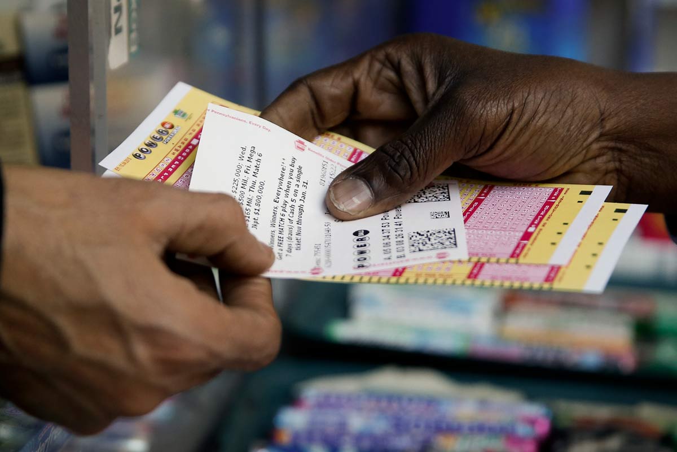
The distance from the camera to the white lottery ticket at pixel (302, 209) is 37 cm.
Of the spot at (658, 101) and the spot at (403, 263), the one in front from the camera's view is the spot at (403, 263).
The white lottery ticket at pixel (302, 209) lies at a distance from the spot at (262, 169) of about 2 cm.
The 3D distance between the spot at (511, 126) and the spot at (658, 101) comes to 7 cm.
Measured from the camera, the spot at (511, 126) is 40 cm away.
